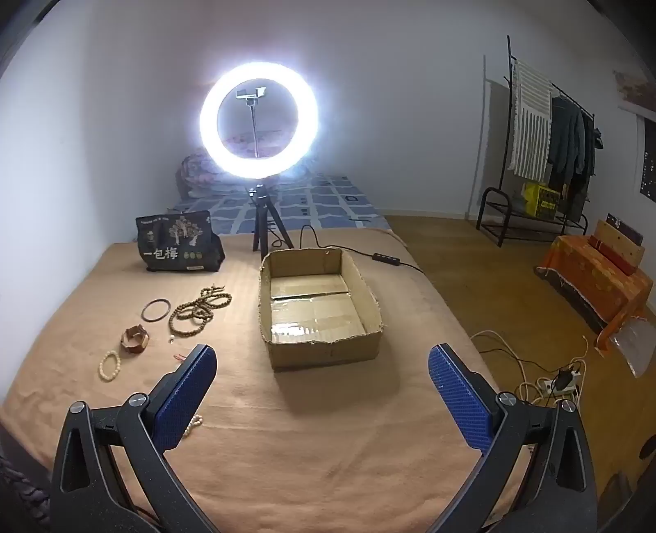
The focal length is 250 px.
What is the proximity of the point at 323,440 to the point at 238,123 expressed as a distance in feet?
5.54

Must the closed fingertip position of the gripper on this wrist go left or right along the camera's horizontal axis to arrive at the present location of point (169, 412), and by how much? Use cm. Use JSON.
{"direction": "left", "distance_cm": 5.2}

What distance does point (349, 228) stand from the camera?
2.657ft

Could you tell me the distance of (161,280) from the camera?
538 mm

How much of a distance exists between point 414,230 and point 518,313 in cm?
96.1

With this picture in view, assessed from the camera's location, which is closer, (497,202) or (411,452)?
(411,452)

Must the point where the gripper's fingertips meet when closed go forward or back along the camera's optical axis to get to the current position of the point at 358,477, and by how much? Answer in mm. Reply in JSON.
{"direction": "forward", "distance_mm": 85}

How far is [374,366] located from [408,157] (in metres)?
1.78

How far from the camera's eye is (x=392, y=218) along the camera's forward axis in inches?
74.00

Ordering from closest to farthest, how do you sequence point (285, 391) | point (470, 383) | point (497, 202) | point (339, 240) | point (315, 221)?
1. point (470, 383)
2. point (285, 391)
3. point (339, 240)
4. point (315, 221)
5. point (497, 202)

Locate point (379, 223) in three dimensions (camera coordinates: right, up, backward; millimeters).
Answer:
(204, 176, -882)

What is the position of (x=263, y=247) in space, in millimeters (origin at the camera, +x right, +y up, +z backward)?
(-138, 60, -574)

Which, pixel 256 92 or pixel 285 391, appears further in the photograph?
pixel 256 92

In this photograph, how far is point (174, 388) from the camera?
7.1 cm

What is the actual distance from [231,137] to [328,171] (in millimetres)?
782

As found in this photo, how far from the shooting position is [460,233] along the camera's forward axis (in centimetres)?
167.6

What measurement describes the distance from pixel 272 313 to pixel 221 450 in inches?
10.27

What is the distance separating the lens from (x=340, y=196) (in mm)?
1224

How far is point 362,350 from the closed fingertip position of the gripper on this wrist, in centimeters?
23.4

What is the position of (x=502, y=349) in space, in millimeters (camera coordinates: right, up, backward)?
(678, -290, -740)

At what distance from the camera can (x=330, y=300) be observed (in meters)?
0.48

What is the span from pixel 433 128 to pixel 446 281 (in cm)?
124.1

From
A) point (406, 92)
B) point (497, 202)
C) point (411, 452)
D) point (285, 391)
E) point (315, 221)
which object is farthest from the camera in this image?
point (497, 202)

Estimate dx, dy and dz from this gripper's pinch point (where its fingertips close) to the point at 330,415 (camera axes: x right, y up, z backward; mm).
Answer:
(9, -147, -159)

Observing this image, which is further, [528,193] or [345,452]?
[528,193]

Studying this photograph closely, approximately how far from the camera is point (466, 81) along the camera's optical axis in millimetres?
1330

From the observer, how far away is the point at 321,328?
41.7 cm
